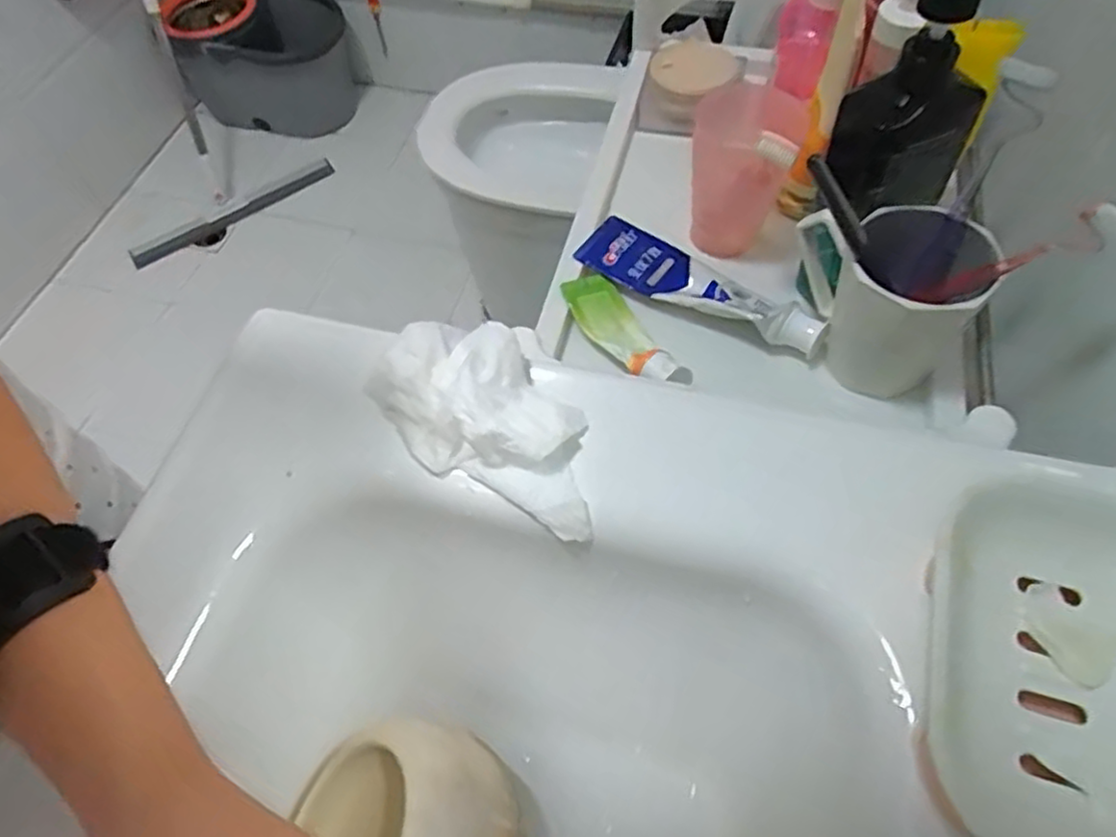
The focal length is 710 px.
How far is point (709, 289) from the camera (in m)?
0.52
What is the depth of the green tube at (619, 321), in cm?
51.9
